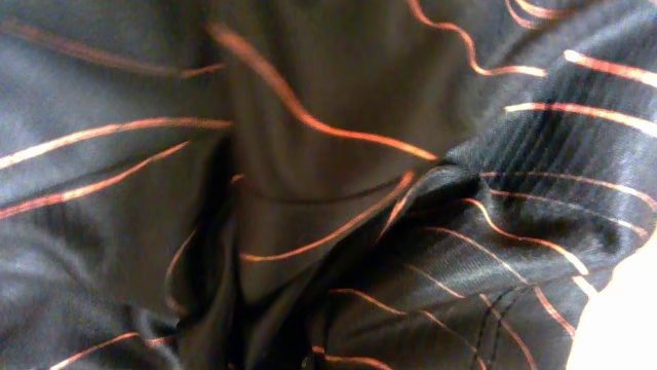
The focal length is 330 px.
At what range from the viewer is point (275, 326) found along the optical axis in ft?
0.343

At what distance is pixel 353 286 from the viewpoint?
0.356 feet
